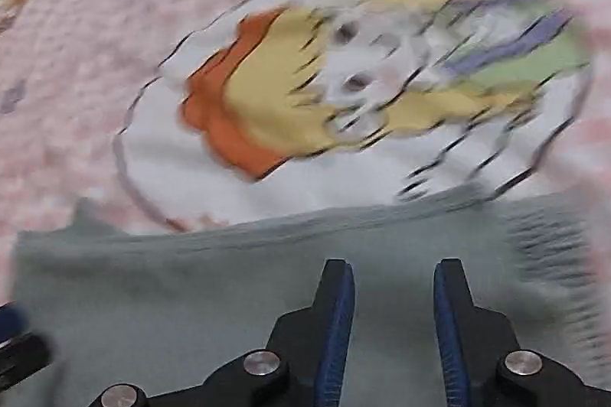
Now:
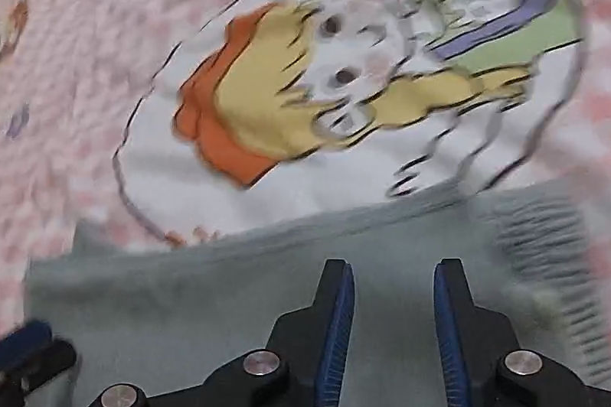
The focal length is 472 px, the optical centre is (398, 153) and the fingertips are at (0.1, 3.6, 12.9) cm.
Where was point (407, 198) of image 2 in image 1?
[416, 202]
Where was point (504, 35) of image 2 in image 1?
[514, 57]
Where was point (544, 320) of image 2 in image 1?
[548, 318]
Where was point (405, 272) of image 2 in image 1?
[417, 267]
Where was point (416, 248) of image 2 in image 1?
[430, 245]
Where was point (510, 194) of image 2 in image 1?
[517, 203]
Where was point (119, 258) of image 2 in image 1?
[118, 238]
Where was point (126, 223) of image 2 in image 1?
[126, 205]
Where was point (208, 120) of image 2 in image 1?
[216, 112]
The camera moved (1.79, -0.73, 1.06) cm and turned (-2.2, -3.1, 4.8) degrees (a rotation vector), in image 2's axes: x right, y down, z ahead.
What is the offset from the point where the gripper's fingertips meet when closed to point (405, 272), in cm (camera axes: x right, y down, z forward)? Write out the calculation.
Same point in image 1: (417, 267)
Lens distortion: small
Corrected for the turn = (417, 267) rotated by (2.2, 3.1, -4.8) degrees = (451, 245)
Parallax in x = 451 - 405 = 46 px
Pixels from centre = 451 - 398 = 53 px
Depth = (focal length · move right - pixels from centre · move ahead) / parallax = (472 · 1.79 - 53 · 1.06) / 46 = (844.88 - 56.18) / 46 = 788.7 / 46 = 17.1 cm
Right of the camera = (x - centre x) · depth / focal length = (405 - 398) · 17.1 / 472 = 0.3 cm
Down from the camera = (y - centre y) · depth / focal length = (272 - 153) · 17.1 / 472 = 4.3 cm
Offset = (right, down, depth) - fingertips = (0.3, 4.3, 17.1) - (0.1, 3.6, 12.9) = (0.2, 0.7, 4.2) cm
Would closing now pinch that exact spot? no
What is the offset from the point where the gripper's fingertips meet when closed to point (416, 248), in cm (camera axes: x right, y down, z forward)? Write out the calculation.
Same point in image 1: (430, 245)
Lens distortion: small
Corrected for the turn = (430, 245) rotated by (2.2, 3.1, -4.8) degrees = (462, 223)
Parallax in x = 462 - 416 = 46 px
Pixels from centre = 462 - 398 = 64 px
Depth = (focal length · move right - pixels from centre · move ahead) / parallax = (472 · 1.79 - 64 · 1.06) / 46 = (844.88 - 67.84) / 46 = 777.04 / 46 = 16.9 cm
Right of the camera = (x - centre x) · depth / focal length = (416 - 398) · 16.9 / 472 = 0.6 cm
Down from the camera = (y - centre y) · depth / focal length = (248 - 153) · 16.9 / 472 = 3.4 cm
Offset = (right, down, depth) - fingertips = (0.6, 3.4, 16.9) - (0.1, 3.6, 12.9) = (0.5, -0.2, 4.0) cm
Would closing now pinch that exact spot? no
